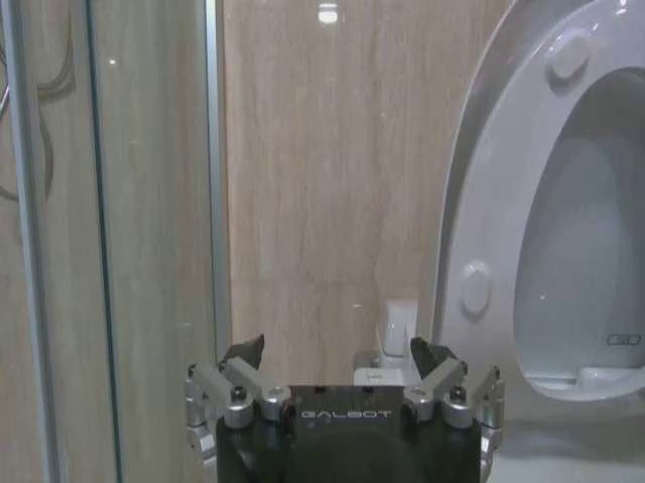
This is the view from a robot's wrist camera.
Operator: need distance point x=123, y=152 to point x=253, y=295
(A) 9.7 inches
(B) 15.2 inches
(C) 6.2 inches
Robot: (B)
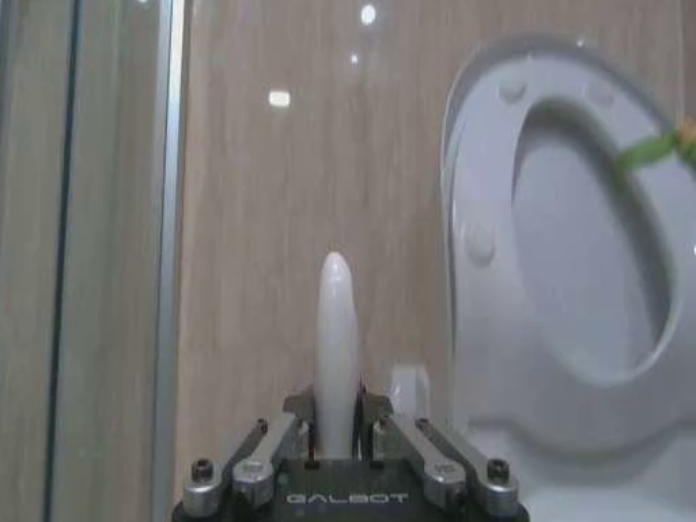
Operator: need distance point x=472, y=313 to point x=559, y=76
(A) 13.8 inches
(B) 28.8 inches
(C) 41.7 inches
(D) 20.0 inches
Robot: (A)
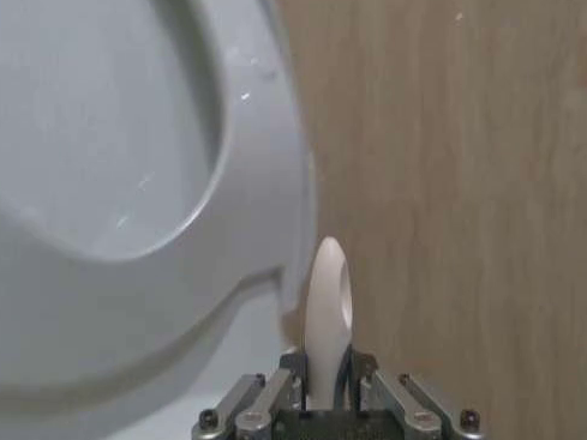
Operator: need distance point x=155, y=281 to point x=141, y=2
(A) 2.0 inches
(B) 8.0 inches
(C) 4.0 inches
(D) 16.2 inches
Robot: (B)
